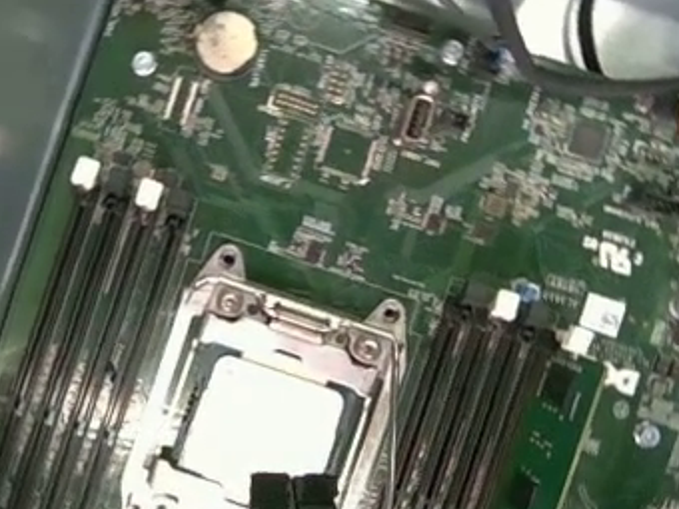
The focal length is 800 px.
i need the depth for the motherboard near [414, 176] Its depth is about 0.263 m.
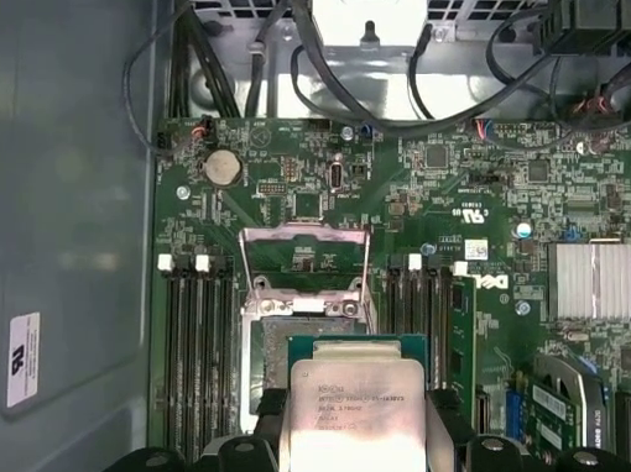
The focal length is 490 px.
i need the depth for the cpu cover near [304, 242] Its depth is about 0.281 m.
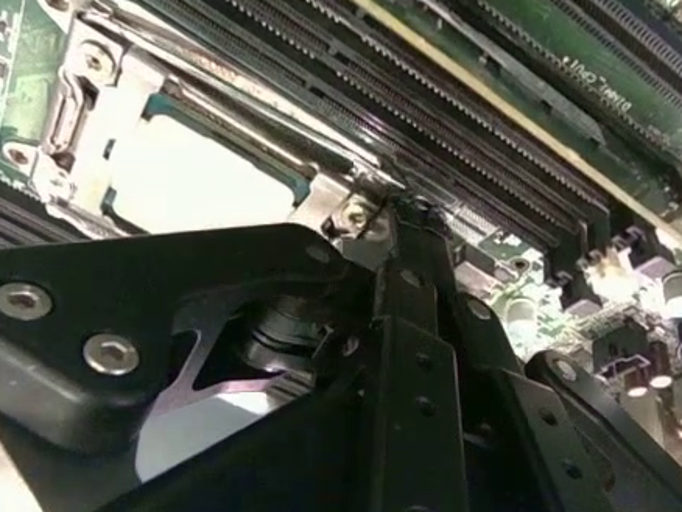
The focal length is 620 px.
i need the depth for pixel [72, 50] Its depth is about 0.137 m.
